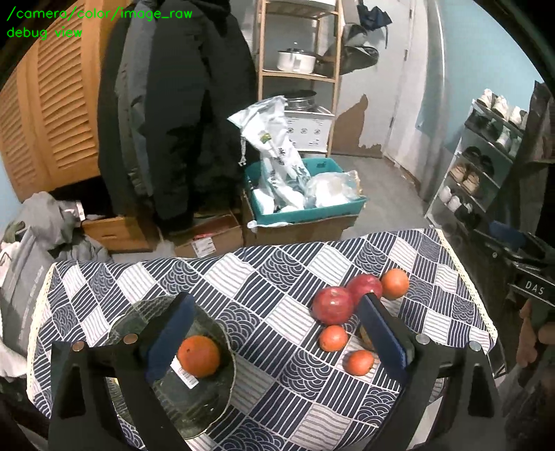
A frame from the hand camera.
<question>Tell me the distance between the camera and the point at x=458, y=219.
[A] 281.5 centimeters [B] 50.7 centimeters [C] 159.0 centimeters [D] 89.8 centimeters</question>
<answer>D</answer>
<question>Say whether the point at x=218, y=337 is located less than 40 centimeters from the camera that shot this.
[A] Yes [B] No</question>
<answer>A</answer>
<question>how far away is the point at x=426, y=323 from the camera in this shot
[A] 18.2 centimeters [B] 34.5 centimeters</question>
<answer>B</answer>
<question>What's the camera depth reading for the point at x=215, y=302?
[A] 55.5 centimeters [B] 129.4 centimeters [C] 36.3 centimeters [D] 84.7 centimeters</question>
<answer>C</answer>
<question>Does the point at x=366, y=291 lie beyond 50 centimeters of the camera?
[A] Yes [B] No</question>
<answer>B</answer>
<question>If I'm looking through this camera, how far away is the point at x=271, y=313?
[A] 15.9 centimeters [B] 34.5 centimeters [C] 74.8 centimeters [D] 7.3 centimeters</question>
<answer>B</answer>
